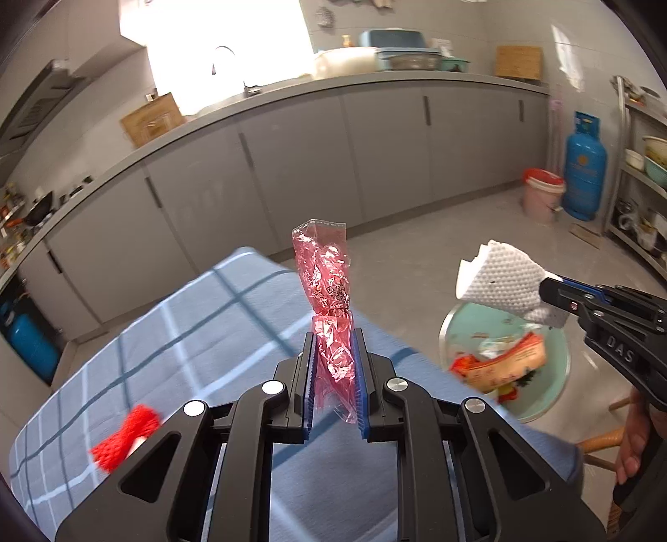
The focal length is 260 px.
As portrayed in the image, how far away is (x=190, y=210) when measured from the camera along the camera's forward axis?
96.4cm

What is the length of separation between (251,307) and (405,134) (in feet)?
3.562

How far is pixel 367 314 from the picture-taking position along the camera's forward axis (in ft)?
3.022

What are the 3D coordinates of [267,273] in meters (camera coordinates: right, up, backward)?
(-0.093, 0.001, -0.369)

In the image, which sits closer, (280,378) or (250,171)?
(280,378)

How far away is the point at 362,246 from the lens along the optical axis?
1.238 m

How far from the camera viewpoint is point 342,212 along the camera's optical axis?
1.184 metres

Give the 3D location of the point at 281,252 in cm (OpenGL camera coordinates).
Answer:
(-23.8, 10.3, -122.3)

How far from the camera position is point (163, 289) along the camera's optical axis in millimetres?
1122

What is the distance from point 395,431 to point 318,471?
0.143 metres

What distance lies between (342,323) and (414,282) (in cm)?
91.6

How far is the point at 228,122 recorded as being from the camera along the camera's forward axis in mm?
811

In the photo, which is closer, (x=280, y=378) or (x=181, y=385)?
(x=280, y=378)

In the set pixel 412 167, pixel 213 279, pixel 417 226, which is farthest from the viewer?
pixel 417 226

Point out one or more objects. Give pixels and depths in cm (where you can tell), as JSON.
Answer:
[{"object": "blue checked tablecloth", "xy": [188, 334], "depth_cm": 29.7}, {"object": "crumpled red plastic wrapper", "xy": [323, 271], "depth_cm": 14.9}, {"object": "orange snack packet", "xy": [500, 367], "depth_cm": 33.5}, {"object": "pink bucket", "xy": [542, 196], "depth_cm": 96.6}, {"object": "towel", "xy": [496, 277], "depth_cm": 15.2}, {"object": "bin", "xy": [555, 359]}]

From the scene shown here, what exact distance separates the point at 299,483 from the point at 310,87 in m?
1.105

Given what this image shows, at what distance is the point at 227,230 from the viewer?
1072 mm

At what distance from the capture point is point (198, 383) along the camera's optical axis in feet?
0.773
